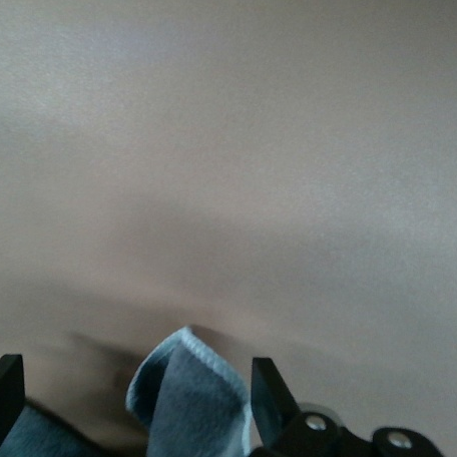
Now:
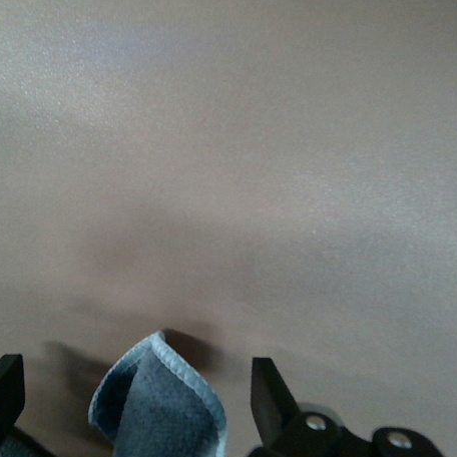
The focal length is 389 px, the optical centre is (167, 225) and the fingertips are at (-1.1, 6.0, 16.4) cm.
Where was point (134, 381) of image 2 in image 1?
[167, 371]
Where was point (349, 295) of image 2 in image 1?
[354, 290]
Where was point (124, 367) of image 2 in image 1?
[156, 359]
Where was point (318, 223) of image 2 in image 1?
[325, 227]
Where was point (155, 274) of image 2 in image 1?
[172, 270]
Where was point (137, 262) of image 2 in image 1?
[153, 258]
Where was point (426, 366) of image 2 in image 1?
[425, 352]
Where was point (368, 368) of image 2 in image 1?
[372, 355]
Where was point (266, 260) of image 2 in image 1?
[281, 261]
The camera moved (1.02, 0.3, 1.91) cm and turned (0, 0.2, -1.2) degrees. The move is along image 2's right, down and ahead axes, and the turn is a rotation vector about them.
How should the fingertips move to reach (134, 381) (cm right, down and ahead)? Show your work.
Same point in image 1: (167, 371)
Lens distortion: small
Without the rotation = (167, 371) rotated by (0, -0.2, 1.2) degrees = (163, 371)
Shift in x = 163 - 134 = 29 px
Pixels from centre = 163 - 167 = -4 px
Depth = (focal length * move right - pixels from centre * move ahead) / shift = (389 * 1.02 - (-4) * 1.91) / 29 = (396.78 - (-7.64)) / 29 = 404.42 / 29 = 13.9 cm
Right of the camera = (x - centre x) * depth / focal length = (134 - 167) * 13.9 / 389 = -1.2 cm
Down from the camera = (y - centre y) * depth / focal length = (381 - 225) * 13.9 / 389 = 5.6 cm
From the fingertips = (right, down, depth) - fingertips = (-1.2, 5.6, 13.9) - (-1.1, 6.0, 16.4) = (-0.1, -0.4, -2.5) cm
Between the fingers? yes
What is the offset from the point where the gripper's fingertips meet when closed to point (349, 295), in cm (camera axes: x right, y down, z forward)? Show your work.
Same point in image 1: (354, 290)
Lens distortion: small
Without the rotation = (354, 290) rotated by (0, -0.2, 1.2) degrees = (351, 294)
Shift in x = 351 - 349 = 2 px, too small to triangulate
Estimated depth ≈ 16.3 cm
Right of the camera = (x - centre x) * depth / focal length = (349 - 167) * 16.3 / 389 = 7.6 cm
Down from the camera = (y - centre y) * depth / focal length = (295 - 225) * 16.3 / 389 = 2.9 cm
From the fingertips = (right, down, depth) - fingertips = (7.6, 2.9, 16.3) - (-1.1, 6.0, 16.4) = (8.7, -3.1, -0.1) cm
Between the fingers? no
